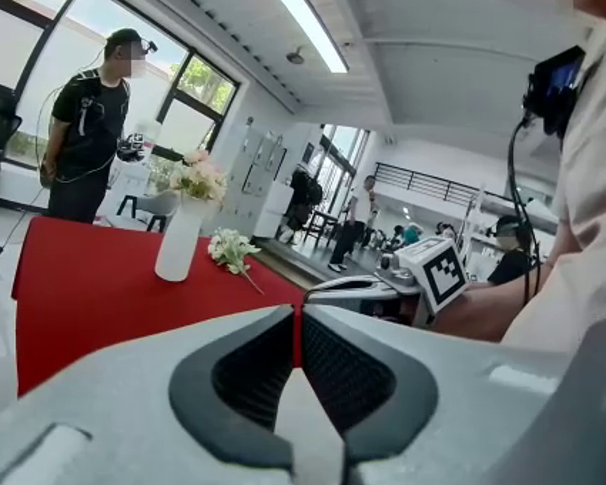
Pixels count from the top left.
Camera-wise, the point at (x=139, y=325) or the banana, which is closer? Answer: Not visible.
Not the pixel distance, the real one: how far is the vase seen at (x=180, y=238) from the point at (x=176, y=47)? Round it. Answer: 10 feet.
